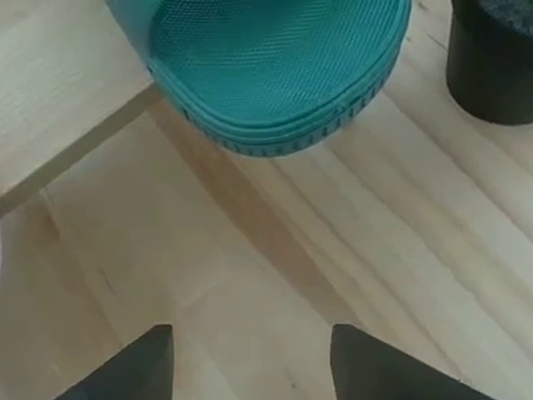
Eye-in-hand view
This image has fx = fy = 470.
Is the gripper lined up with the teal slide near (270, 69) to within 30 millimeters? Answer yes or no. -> No
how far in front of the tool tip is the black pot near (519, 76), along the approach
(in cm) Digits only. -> 17.7
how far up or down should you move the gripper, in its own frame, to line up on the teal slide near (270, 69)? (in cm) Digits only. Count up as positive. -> 6.2
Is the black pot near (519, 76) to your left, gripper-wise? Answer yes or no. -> No
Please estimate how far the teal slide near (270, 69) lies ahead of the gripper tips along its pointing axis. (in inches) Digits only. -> 2.9
